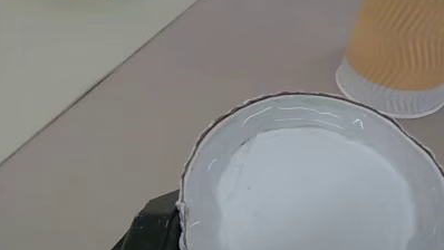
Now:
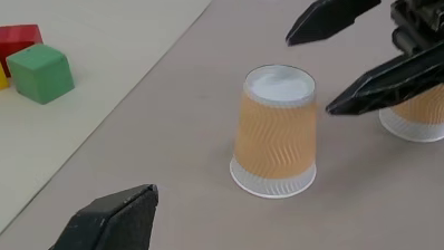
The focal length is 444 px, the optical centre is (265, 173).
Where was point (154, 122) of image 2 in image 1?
[239, 22]
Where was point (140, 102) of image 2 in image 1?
[222, 1]
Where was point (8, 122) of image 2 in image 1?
[67, 9]
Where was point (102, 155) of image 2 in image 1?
[175, 52]
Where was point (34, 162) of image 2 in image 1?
[94, 52]
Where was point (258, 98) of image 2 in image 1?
out of view
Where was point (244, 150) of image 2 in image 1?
[366, 47]
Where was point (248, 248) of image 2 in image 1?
hidden
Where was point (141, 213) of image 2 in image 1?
on the gripper
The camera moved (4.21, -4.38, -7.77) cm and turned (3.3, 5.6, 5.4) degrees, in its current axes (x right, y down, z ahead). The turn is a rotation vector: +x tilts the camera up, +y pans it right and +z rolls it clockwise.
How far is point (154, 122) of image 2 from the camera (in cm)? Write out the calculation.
Match in image 1: (239, 22)
Lens distortion: small
Without the rotation = (239, 22) rotated by (-3.3, -5.6, -5.4) degrees = (183, 53)
Parallax in y = 53 - 122 = -69 px
Pixels from centre = 53 - 173 = -120 px
Depth = (focal length · move down - pixels from centre · move ahead) / parallax = (444 · (-4.38) - (-120) · (-7.77)) / (-69) = (-1944.72 - 932.4) / (-69) = -2877.12 / (-69) = 41.7 cm
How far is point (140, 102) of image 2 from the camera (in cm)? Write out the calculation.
Match in image 1: (222, 1)
Lens distortion: small
Without the rotation = (222, 1) rotated by (-3.3, -5.6, -5.4) degrees = (164, 34)
Parallax in y = 34 - 102 = -68 px
Pixels from centre = 34 - 173 = -139 px
Depth = (focal length · move down - pixels from centre · move ahead) / parallax = (444 · (-4.38) - (-139) · (-7.77)) / (-68) = (-1944.72 - 1080.03) / (-68) = -3024.75 / (-68) = 44.5 cm
